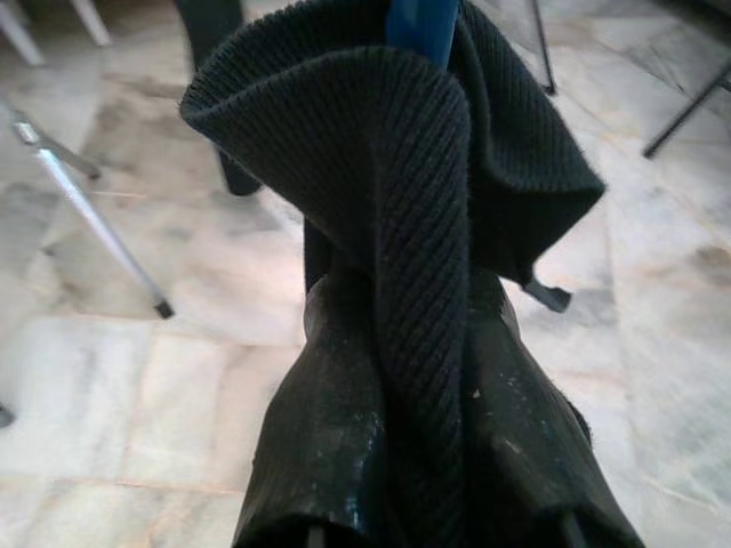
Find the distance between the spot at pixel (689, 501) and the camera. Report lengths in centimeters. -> Along the camera's viewing axis, the spot at pixel (689, 501) is 67.6 cm out.
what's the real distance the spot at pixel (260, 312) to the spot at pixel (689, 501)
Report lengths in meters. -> The 3D distance between the spot at pixel (260, 312) and the spot at pixel (689, 501) comes to 0.745 m.
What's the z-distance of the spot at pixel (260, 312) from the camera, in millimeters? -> The estimated depth of the spot at pixel (260, 312) from the camera is 849 mm.
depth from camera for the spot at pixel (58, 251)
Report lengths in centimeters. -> In camera coordinates, the spot at pixel (58, 251) has a depth of 91.0 cm.
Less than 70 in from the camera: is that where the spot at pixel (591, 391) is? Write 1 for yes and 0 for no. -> 1
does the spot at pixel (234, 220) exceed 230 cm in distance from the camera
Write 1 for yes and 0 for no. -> 0
